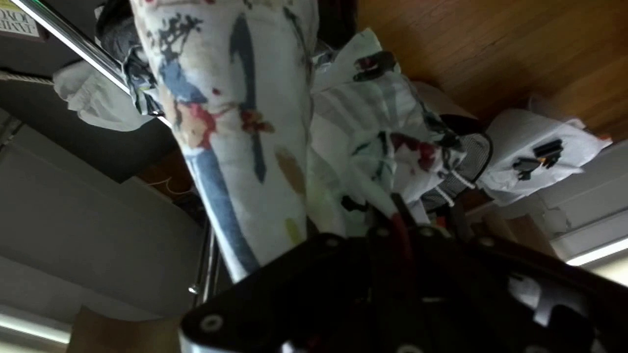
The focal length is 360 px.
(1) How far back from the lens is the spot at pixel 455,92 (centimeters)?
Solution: 151.3 cm
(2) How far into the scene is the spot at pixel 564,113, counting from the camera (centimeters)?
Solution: 165.8 cm
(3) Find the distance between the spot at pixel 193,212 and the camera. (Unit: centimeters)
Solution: 185.7 cm
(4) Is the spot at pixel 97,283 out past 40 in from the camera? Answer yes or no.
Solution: yes
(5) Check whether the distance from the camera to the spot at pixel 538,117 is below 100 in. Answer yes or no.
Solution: yes
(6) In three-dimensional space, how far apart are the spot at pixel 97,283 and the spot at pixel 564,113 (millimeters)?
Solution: 2054 mm
